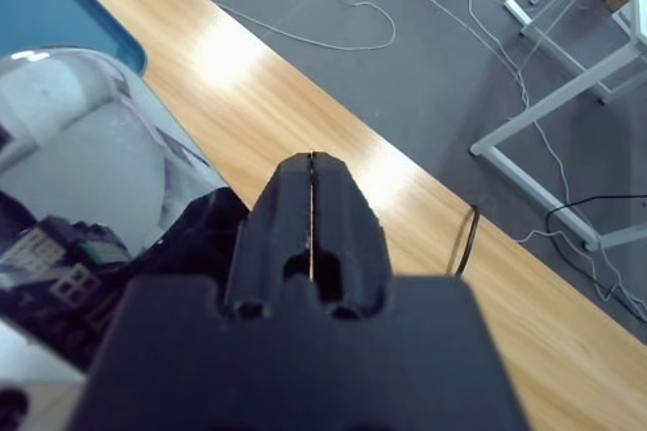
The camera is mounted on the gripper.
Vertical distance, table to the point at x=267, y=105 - 0.000 m.
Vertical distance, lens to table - 0.354 m.
